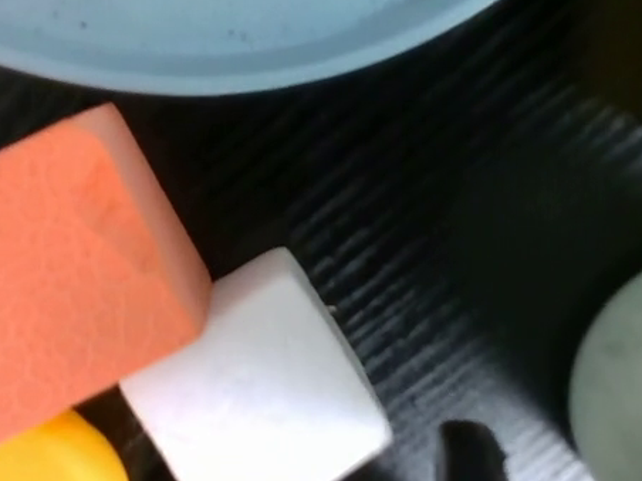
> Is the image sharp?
No, it's rather soft and blurry.
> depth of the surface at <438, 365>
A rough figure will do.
approx. 7 inches
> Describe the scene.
An orange block and a white block sit touching each other on a dark, ridged surface, with a rounded yellow-orange object beside them. Part of a pale blue dish-like object shows along the top, and a pale rounded object is at the right edge.
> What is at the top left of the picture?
It is part of a pale blue, round-edged object that looks like a bowl or plate.
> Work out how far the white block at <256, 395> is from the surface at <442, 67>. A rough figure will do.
approx. 3 inches
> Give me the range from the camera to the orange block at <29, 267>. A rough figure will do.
approx. 5 inches
